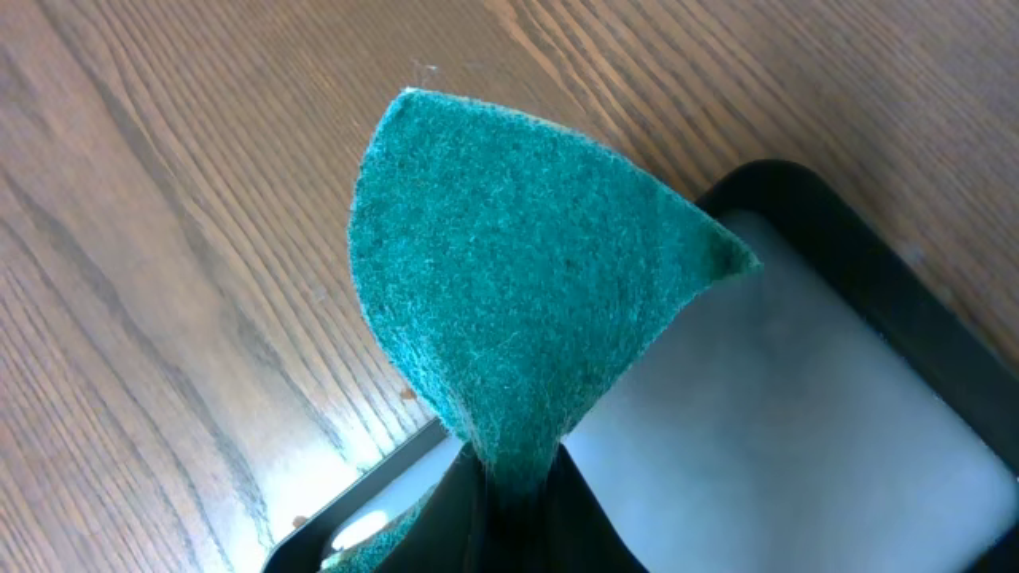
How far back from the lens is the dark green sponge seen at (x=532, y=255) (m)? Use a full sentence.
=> The dark green sponge seen at (x=532, y=255) appears at a camera distance of 0.084 m.
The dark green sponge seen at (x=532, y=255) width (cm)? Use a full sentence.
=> In reality, the dark green sponge seen at (x=532, y=255) is 6.0 cm wide.
